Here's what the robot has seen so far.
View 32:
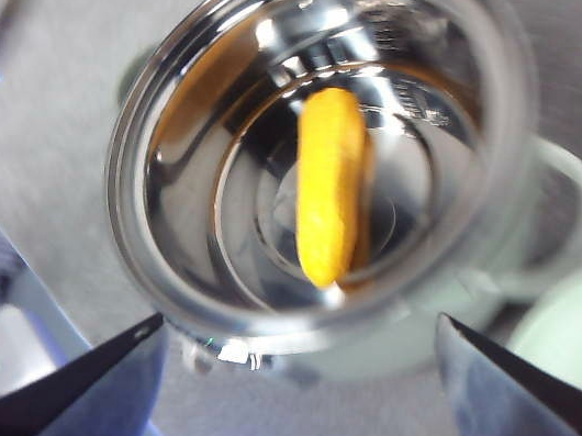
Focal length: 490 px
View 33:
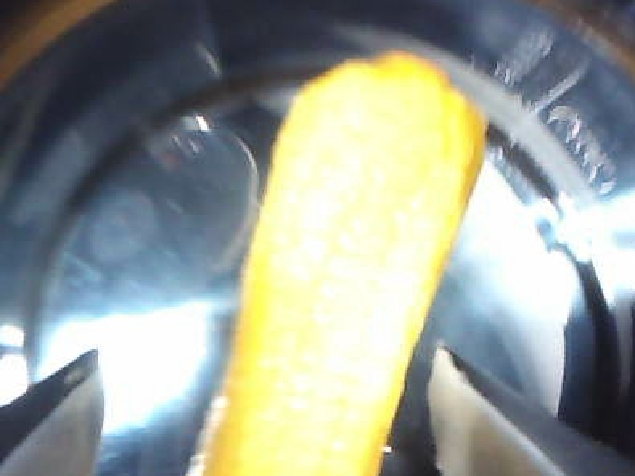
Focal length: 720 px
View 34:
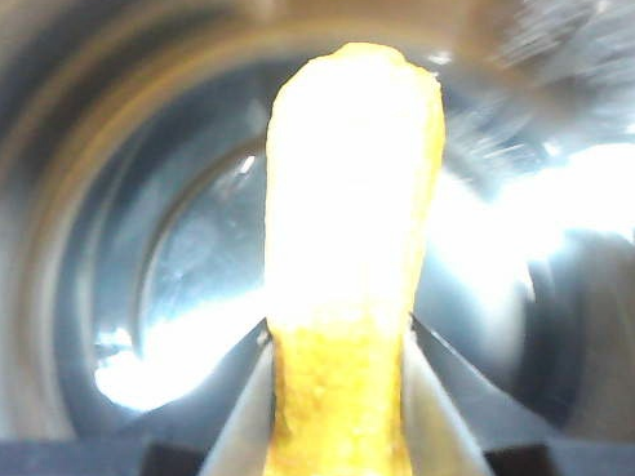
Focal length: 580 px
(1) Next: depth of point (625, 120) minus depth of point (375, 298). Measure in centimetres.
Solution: about 6.2cm
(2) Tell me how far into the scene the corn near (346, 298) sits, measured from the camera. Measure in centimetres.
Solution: about 10.4cm
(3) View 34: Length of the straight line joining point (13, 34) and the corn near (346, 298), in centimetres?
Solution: about 10.7cm
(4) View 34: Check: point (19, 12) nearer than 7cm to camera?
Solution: no
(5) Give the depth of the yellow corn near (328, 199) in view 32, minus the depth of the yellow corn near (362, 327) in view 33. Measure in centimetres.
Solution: 17.0cm
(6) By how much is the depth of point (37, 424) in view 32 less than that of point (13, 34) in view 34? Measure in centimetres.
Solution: 6.6cm
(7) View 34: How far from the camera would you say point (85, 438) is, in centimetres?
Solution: about 8.3cm
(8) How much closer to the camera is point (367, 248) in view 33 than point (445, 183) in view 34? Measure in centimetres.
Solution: 8.9cm
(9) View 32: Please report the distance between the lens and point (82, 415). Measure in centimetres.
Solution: about 8.8cm
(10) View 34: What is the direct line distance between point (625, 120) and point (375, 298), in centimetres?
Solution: about 11.0cm
